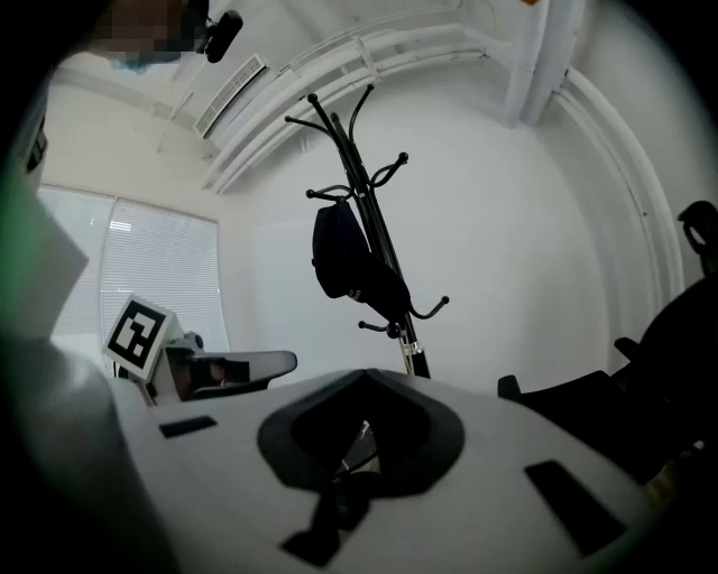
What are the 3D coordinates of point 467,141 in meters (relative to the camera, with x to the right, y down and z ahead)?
(0.662, -0.902, 0.771)

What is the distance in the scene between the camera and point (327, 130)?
0.399 metres

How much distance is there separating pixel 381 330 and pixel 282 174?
5.870 feet

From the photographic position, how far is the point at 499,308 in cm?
74.4

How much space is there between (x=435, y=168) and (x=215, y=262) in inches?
80.38

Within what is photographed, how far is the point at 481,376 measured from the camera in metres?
0.763

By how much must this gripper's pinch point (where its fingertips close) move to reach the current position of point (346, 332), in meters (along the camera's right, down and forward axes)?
(-0.097, 0.262, 0.989)

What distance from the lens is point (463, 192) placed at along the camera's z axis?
80.8 centimetres

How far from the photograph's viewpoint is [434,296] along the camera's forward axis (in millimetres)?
885

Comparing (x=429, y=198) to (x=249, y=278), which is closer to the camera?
(x=429, y=198)

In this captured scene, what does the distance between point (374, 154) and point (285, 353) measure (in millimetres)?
1330

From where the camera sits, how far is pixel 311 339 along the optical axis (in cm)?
121.0

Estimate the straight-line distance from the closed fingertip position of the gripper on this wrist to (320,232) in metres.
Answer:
0.273

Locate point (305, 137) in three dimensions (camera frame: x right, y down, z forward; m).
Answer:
(-0.555, -1.464, 1.319)

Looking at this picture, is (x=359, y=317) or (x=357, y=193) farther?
(x=359, y=317)

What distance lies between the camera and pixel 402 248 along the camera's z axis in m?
0.956

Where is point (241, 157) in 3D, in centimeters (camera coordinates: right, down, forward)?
(-116.8, -124.2, 121.0)

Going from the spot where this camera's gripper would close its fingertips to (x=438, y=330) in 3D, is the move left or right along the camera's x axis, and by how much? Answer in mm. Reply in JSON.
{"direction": "right", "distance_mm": 427}

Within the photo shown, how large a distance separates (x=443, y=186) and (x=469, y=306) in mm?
697

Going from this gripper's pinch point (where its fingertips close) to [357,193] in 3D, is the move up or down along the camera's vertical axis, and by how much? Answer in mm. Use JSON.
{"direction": "up", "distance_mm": 270}

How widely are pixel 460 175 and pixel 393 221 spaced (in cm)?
49.6

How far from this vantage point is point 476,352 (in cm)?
78.5

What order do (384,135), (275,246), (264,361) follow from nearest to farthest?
(264,361) → (384,135) → (275,246)

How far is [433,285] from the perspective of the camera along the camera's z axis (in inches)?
34.88

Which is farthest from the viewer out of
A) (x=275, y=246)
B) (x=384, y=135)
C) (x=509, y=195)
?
(x=275, y=246)

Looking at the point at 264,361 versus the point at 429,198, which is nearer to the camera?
the point at 264,361

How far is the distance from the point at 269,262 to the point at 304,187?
0.726 meters
